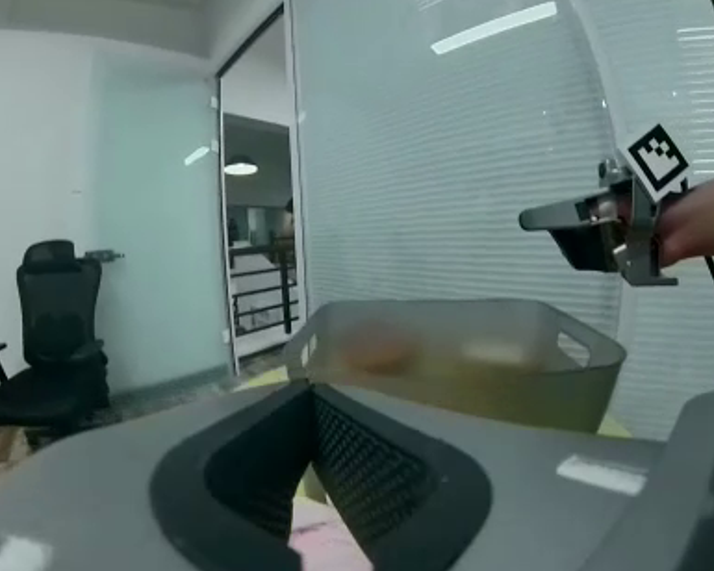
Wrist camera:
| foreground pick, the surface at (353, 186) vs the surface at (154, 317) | The surface at (353, 186). |
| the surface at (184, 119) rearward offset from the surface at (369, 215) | 53.4cm. |
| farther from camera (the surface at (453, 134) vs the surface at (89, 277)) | The surface at (89, 277). |
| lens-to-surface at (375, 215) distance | 97.3cm. |
